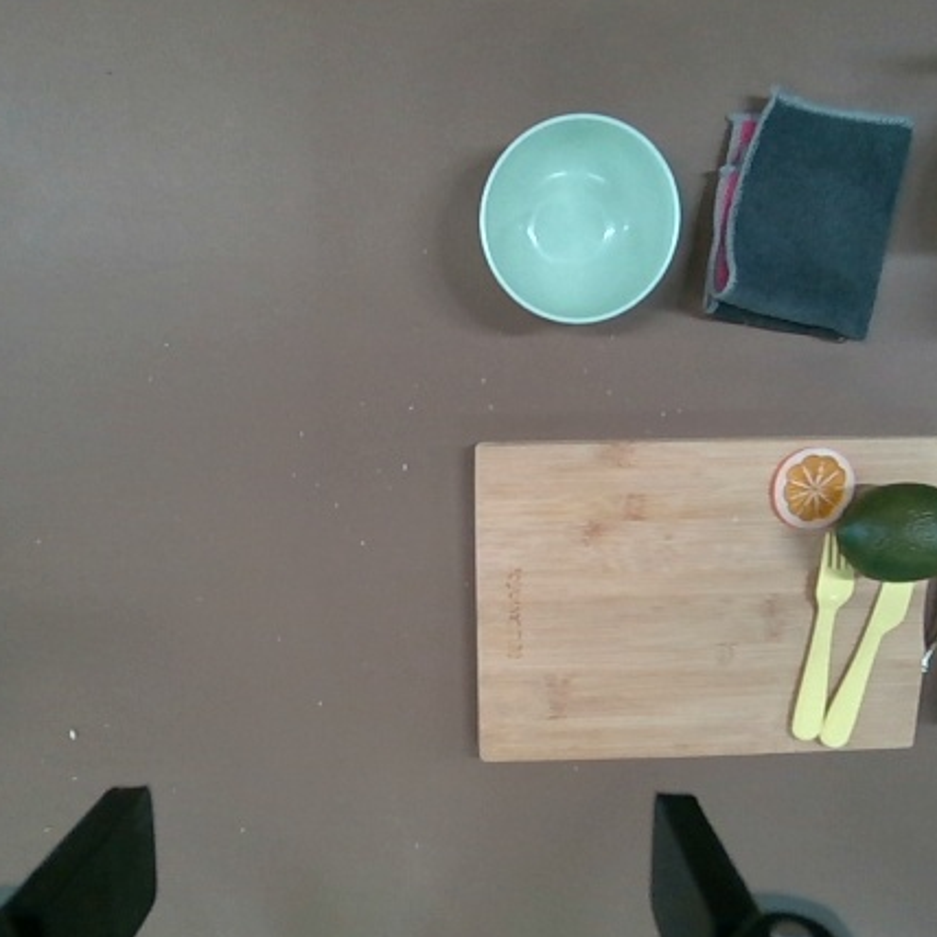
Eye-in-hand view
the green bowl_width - 4.7 inches
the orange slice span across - 2.2 inches
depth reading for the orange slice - 22.8 inches
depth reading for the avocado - 21.0 inches
